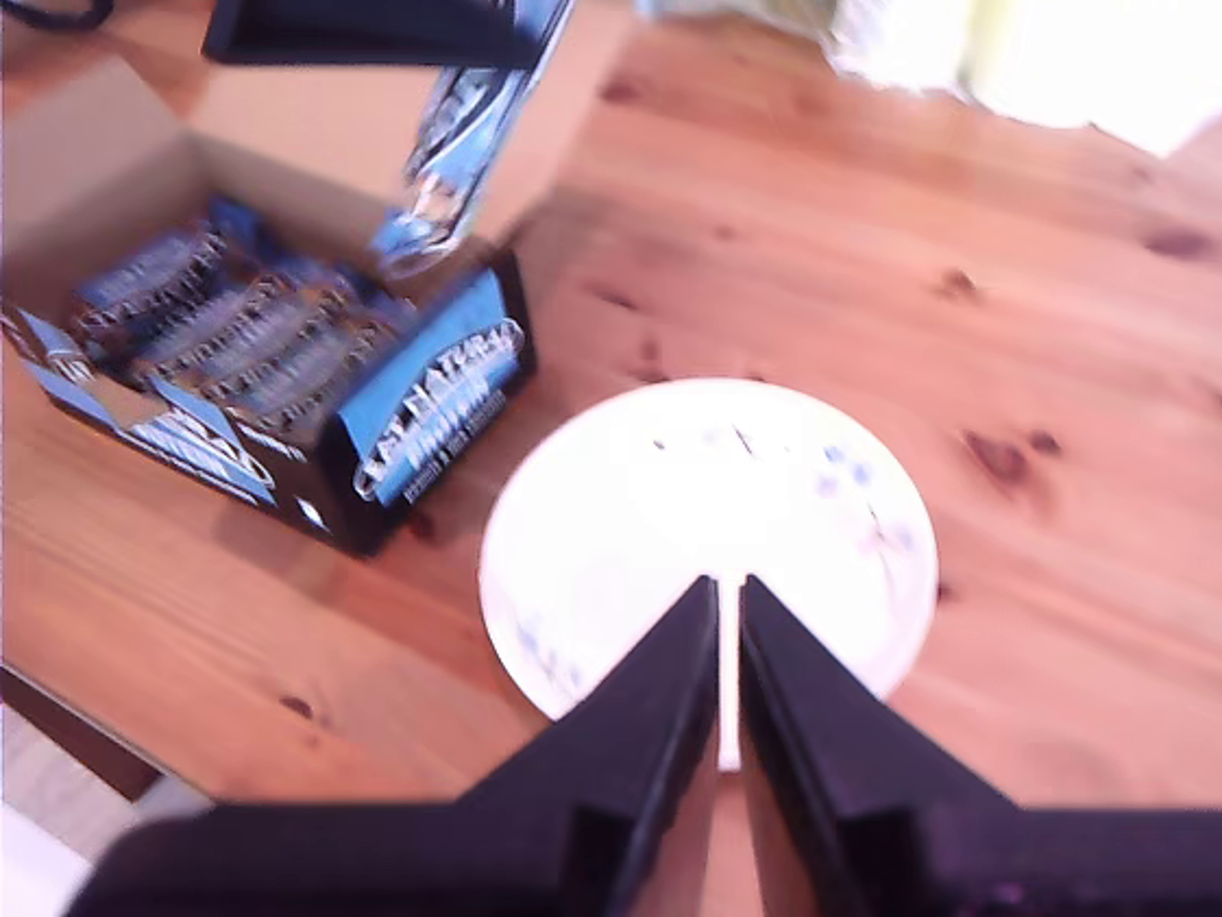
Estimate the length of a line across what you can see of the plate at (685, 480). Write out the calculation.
True size ≈ 19.3 cm
Edge pixels: (497, 501), (926, 631)
Size in the image = sqrt((926 - 497)^2 + (631 - 501)^2) = 448 px
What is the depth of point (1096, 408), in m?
0.518
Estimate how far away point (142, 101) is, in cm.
54.3
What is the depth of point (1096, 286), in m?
0.582
